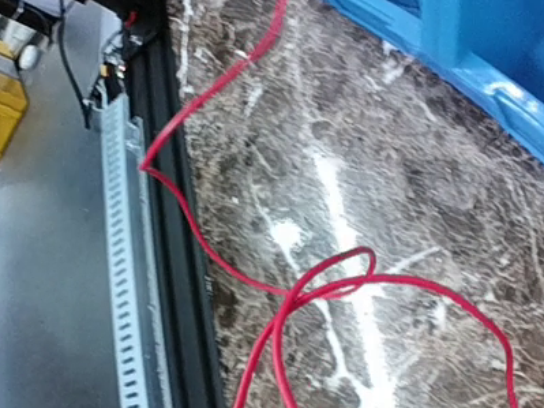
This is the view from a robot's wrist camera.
Q1. What's the z-distance of the spot at pixel (367, 73) from the camera, in centimeters?
A1. About 32.3 centimetres.

Q2. What's nearer the camera in this picture, the spot at pixel (2, 134) or the spot at pixel (127, 157)?
A2. The spot at pixel (127, 157).

Q3. Determine the distance from the spot at pixel (158, 351) to the spot at pixel (94, 244). Give it in centimeters.
A3. About 16.0 centimetres.

